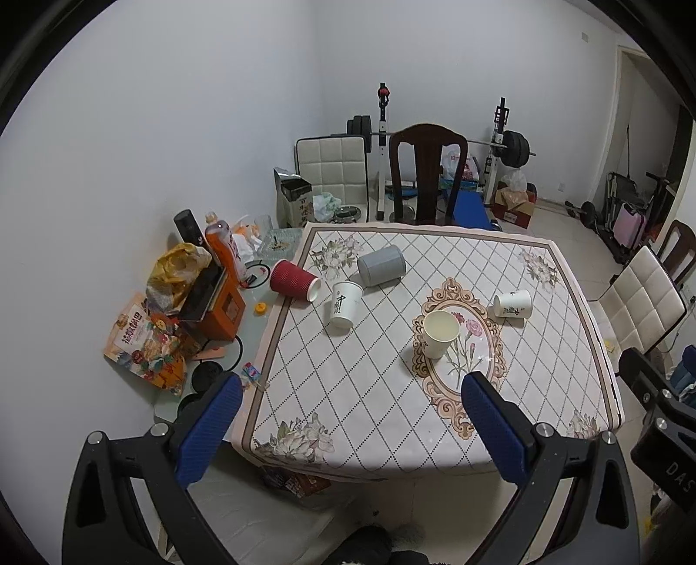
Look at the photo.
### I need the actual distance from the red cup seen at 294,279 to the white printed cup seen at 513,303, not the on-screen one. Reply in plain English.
Around 531 mm, point to point.

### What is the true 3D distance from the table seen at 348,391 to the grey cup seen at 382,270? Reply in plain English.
About 294 mm, straight-line.

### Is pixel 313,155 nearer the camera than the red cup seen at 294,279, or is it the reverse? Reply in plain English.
The red cup seen at 294,279 is the nearer one.

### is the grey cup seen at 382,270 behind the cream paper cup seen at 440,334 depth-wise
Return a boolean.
True

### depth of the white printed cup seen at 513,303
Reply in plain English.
Close to 551 mm.

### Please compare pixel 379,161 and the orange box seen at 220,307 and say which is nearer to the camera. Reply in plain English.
the orange box seen at 220,307

